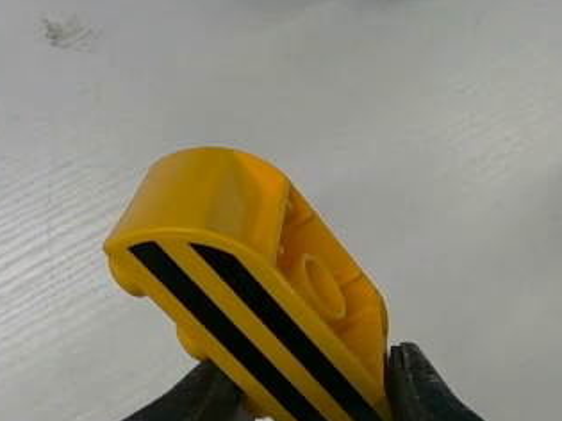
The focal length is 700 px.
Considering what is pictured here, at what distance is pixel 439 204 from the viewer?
0.311 metres

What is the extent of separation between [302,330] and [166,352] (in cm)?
19.2

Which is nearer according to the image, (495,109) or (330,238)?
(330,238)

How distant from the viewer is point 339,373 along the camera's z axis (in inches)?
4.39

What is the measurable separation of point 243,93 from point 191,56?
0.089 ft

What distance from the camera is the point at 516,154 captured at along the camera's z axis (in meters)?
0.318

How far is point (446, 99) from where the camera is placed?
32.0cm

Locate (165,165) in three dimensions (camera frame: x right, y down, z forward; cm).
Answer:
(-2.0, -0.8, 12.3)

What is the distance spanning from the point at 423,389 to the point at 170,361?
195 mm

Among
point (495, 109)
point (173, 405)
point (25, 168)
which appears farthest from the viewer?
point (495, 109)

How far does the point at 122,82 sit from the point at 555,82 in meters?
0.198

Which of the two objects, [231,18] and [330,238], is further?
[231,18]

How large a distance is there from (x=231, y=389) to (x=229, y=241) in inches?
1.42

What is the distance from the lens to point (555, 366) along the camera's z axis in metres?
0.302

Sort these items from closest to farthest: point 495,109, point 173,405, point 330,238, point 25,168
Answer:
point 173,405
point 330,238
point 25,168
point 495,109

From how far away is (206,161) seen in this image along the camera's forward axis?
12.1 centimetres

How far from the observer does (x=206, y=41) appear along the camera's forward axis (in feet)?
1.033

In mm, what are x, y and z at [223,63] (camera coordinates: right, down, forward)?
(-24, -63, 314)

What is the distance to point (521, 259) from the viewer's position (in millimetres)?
309

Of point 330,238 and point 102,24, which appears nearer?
point 330,238

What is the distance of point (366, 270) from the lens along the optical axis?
0.302m

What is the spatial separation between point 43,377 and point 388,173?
0.551 ft

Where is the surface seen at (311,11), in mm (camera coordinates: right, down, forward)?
(14, -89, 322)
